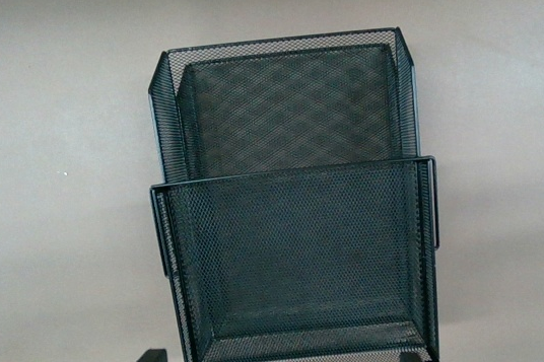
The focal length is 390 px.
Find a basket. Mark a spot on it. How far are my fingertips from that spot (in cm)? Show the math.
Where the fingertips would meet: at (287, 361), depth ~ 16.4 cm
Basket: at (300, 270), depth ~ 50.1 cm
Forward = object depth - fingertip depth = 50.1 - 16.4 = 33.7 cm
Right of the fingertips ~ -0.5 cm
Down from the fingertips ~ 0.6 cm
Distance = sqrt(forward**2 + right**2 + down**2) = sqrt(33.7**2 + (-0.5)**2 + 0.6**2) = 33.7 cm
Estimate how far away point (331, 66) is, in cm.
46.9
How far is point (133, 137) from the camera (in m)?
0.484
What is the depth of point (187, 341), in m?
0.379
